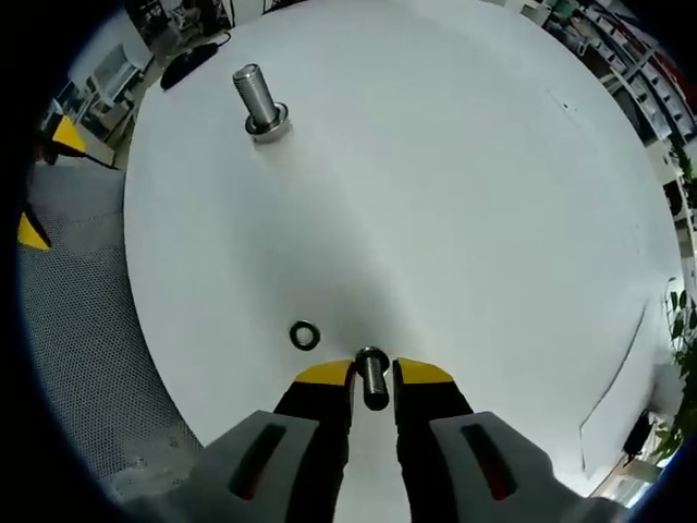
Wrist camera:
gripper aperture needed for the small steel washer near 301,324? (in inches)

0.7in

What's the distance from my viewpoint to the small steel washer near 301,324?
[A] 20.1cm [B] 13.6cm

[B] 13.6cm

